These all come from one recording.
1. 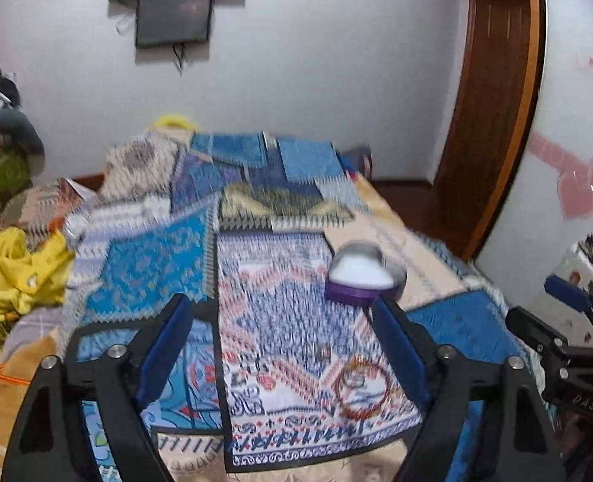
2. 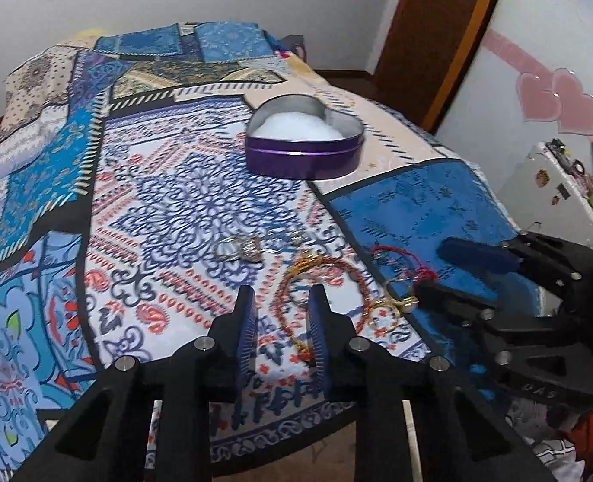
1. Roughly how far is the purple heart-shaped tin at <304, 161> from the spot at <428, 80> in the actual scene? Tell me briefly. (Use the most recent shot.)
About 190.0 cm, straight-line.
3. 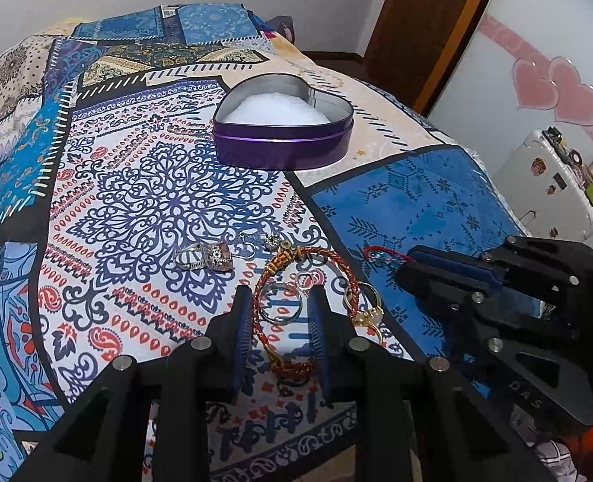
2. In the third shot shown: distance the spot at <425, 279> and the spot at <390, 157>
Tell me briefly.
Roughly 11.0 cm.
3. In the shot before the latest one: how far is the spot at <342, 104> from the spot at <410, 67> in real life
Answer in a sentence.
I'd say 185.0 cm.
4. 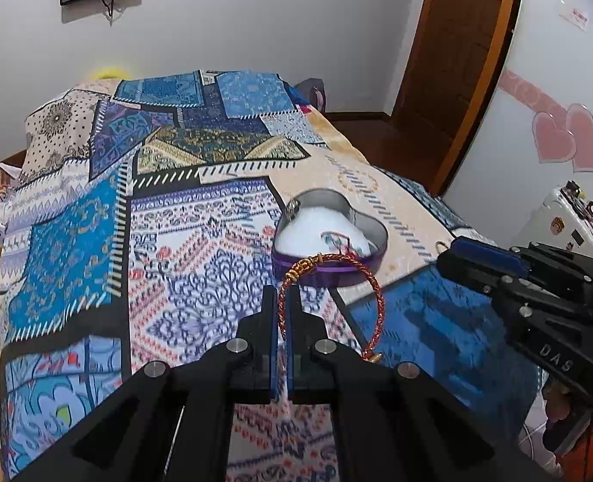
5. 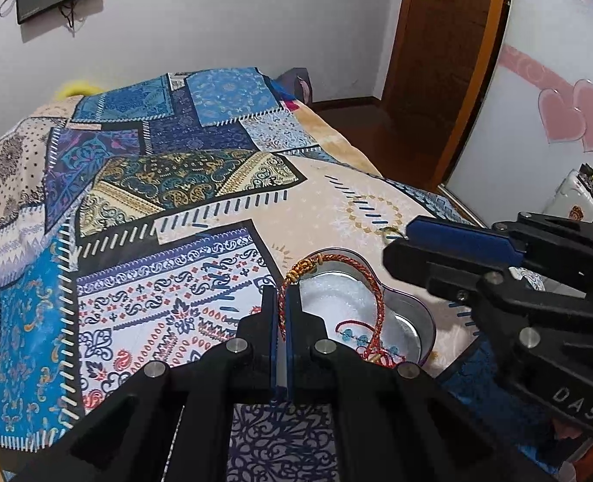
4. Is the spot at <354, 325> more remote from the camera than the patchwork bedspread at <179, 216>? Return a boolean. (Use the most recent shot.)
false
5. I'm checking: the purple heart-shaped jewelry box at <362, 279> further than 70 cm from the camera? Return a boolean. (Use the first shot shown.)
false
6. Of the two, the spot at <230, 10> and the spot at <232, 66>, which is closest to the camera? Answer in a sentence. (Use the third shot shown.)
The closer one is the spot at <232, 66>.
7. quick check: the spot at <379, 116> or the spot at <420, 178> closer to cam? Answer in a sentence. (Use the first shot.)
That's the spot at <379, 116>.
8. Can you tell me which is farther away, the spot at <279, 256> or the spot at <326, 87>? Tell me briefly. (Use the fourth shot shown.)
Probably the spot at <326, 87>.
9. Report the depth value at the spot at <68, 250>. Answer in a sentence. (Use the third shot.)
The spot at <68, 250> sits about 10.6 cm away.
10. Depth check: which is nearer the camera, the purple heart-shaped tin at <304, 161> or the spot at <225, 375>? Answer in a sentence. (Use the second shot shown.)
It looks like the spot at <225, 375> is nearer.
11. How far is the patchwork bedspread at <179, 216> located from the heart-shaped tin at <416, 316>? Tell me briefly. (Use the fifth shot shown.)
roughly 20.7 cm
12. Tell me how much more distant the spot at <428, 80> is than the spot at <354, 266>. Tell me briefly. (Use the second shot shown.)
About 129.4 cm further away.
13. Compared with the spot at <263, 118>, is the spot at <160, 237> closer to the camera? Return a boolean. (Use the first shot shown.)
true
